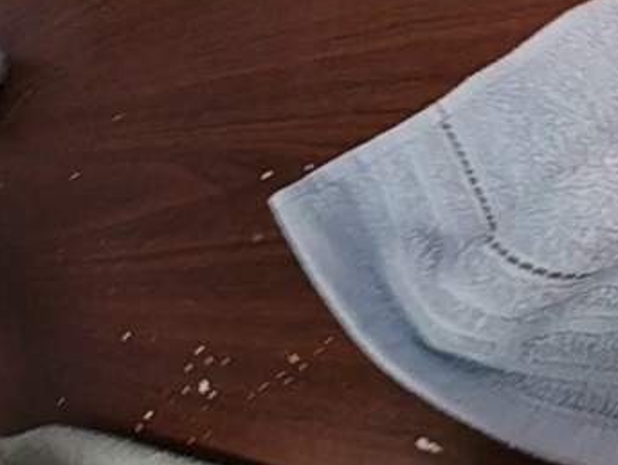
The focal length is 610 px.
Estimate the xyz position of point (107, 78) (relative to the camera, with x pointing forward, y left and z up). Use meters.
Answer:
(0.349, 0.122, 0.093)

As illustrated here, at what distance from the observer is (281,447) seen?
0.215 meters

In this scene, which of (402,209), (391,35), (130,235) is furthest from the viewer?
(130,235)

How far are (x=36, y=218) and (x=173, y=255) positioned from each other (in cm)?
15.0

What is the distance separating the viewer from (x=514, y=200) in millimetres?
175

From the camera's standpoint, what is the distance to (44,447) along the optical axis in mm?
276

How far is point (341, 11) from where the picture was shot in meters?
0.242

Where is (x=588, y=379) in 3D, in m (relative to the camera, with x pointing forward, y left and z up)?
(0.145, -0.073, -0.038)

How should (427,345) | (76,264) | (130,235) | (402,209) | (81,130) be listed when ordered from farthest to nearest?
1. (81,130)
2. (76,264)
3. (130,235)
4. (402,209)
5. (427,345)

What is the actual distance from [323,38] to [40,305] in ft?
0.763

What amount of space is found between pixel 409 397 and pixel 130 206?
180 millimetres

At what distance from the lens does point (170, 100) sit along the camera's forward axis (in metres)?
0.302

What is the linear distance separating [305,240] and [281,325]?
4.2cm

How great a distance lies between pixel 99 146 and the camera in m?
0.335

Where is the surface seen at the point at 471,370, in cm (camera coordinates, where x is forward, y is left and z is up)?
(16.7, -4.6, -3.9)

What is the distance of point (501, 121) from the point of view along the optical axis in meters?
0.183

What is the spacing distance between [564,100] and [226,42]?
0.559 ft

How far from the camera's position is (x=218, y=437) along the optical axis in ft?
0.772

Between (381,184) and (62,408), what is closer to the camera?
(381,184)

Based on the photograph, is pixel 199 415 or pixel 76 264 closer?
pixel 199 415

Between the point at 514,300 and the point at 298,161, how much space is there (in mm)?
116

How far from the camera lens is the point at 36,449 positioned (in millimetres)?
276

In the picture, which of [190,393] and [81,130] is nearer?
[190,393]
